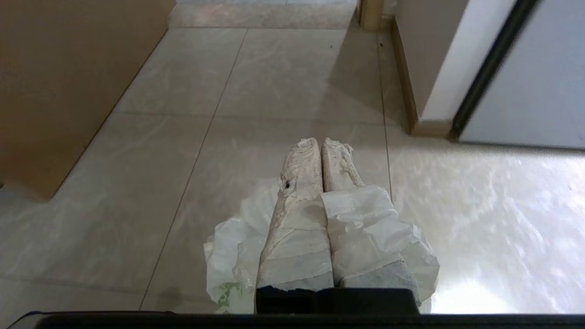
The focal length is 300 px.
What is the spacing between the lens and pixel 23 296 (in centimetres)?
72.4

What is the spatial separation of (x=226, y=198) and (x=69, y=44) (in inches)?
27.11

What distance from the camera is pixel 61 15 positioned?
2.886ft

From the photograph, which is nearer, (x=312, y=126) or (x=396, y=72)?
(x=312, y=126)

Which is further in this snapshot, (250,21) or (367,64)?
(250,21)

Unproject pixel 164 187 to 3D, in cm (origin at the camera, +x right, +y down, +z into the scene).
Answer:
(-38.9, 6.4, 89.7)

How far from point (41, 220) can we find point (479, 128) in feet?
4.28

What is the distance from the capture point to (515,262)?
2.352 feet

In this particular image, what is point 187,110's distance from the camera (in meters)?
1.10

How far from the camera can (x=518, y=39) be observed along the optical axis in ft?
2.14

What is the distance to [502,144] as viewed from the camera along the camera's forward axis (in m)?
0.93

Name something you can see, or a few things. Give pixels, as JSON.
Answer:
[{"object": "trash bag", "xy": [237, 255]}]

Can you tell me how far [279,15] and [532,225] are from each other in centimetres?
135.6

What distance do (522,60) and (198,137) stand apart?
0.93 metres

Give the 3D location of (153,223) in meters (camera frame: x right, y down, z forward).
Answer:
(-0.388, 0.159, 0.826)

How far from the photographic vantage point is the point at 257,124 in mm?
1036

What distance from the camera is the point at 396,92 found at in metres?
1.10

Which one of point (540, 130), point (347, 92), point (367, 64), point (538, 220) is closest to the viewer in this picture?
point (538, 220)
